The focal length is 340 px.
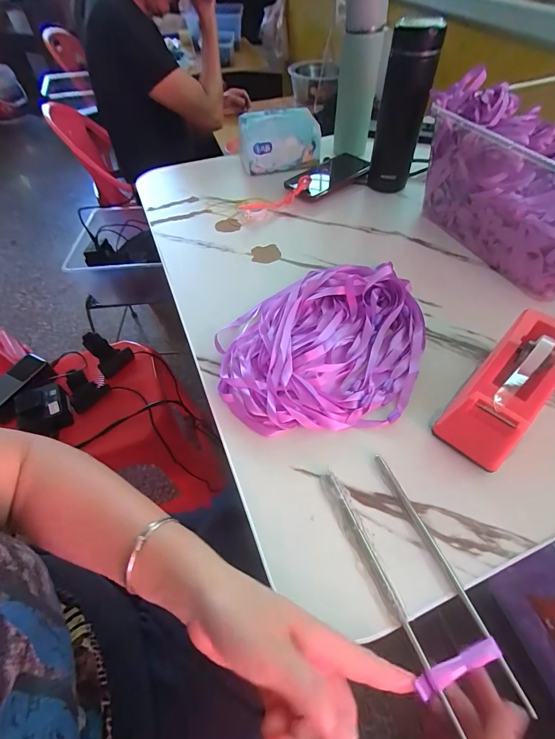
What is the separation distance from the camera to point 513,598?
0.533 metres

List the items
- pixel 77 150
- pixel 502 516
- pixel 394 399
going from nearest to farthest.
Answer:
1. pixel 502 516
2. pixel 394 399
3. pixel 77 150

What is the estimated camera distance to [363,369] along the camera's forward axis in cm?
37.6

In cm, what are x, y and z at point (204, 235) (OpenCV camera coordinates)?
(-11.6, -21.4, 54.4)

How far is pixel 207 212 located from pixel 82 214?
0.535m

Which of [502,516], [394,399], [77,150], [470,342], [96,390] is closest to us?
[502,516]

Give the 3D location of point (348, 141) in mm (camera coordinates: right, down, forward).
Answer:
(151, -484, 726)

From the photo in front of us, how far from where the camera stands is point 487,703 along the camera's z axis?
0.836 ft

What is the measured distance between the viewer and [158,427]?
0.648 metres

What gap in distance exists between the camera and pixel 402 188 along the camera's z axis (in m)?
0.604

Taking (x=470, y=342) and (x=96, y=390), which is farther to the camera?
(x=96, y=390)

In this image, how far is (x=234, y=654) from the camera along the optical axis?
0.629 ft

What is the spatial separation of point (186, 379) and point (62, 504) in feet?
3.422

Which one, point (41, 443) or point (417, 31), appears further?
point (417, 31)

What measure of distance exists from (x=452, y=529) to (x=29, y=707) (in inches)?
11.69

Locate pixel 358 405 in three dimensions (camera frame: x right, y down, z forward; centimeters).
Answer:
(8.2, 3.6, 34.5)

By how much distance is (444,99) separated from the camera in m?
0.468

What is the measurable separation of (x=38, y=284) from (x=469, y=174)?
163.3 centimetres

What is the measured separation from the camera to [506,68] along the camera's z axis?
2.497ft

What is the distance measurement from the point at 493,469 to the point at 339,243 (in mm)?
390

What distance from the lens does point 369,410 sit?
0.344 meters

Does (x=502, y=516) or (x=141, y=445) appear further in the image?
(x=141, y=445)

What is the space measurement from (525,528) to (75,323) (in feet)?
5.033
